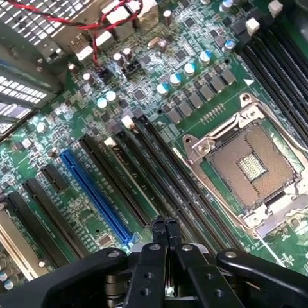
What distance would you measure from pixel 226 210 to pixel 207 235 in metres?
0.03

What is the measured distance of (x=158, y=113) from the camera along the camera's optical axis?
20.6 centimetres

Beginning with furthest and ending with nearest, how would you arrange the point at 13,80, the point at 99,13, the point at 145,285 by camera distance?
the point at 99,13 > the point at 13,80 > the point at 145,285

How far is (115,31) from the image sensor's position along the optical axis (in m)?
0.19

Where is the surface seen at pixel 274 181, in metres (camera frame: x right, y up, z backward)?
(0.095, -0.022, -0.201)

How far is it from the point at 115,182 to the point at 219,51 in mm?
133

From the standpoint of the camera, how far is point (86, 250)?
0.695 ft

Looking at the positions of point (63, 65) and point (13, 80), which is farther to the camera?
point (63, 65)

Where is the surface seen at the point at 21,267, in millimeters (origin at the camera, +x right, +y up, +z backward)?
(-109, -93, -201)

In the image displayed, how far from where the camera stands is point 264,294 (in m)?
0.09

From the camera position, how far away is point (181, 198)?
0.20 meters

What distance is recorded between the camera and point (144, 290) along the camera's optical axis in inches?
3.01

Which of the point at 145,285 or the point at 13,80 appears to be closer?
the point at 145,285

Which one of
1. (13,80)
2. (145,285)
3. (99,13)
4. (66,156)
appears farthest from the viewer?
(66,156)

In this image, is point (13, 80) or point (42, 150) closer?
point (13, 80)

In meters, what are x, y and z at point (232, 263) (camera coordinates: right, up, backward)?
(0.030, -0.043, -0.098)

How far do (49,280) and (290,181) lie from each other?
18.5 centimetres

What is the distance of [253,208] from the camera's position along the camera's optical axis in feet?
0.66

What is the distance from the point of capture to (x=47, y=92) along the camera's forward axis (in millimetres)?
195

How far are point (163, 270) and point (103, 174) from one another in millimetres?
121

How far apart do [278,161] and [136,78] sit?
5.19 inches

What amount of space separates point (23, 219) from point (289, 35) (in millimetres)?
260

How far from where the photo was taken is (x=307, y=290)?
78 millimetres
